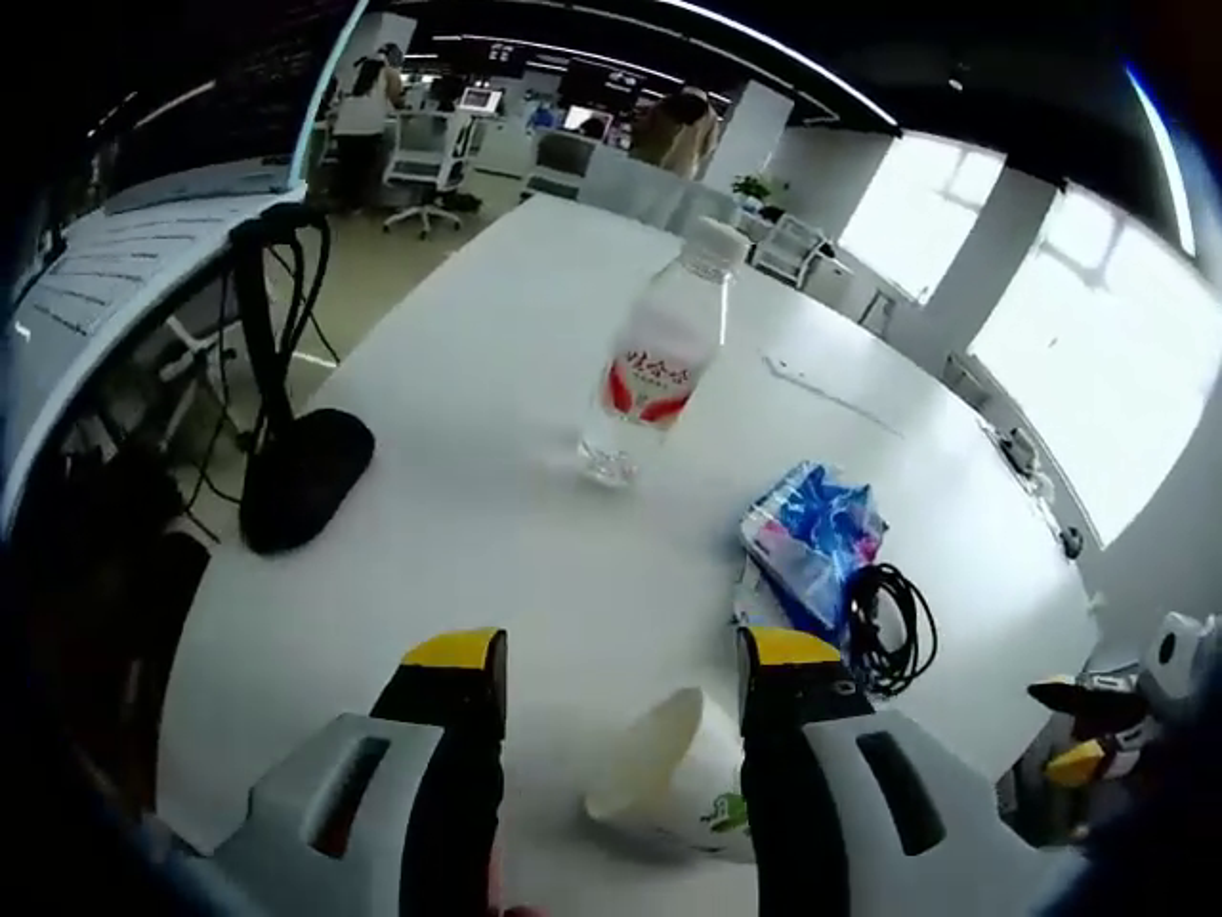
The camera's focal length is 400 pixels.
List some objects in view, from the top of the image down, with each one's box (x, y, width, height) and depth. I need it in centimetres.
1. white office chair: [382, 111, 93, 128]; 178.5 cm
2. white office chair: [519, 130, 81, 71]; 199.2 cm
3. white office chair: [577, 145, 114, 84]; 92.2 cm
4. green potted plant: [731, 174, 40, 38]; 288.1 cm
5. white office chair: [666, 181, 73, 56]; 95.0 cm
6. white office chair: [750, 214, 75, 74]; 285.5 cm
7. clear plastic water bottle: [579, 218, 171, 267]; 19.0 cm
8. white office chair: [857, 288, 40, 52]; 264.2 cm
9. black coiled cable: [848, 564, 90, 133]; 21.7 cm

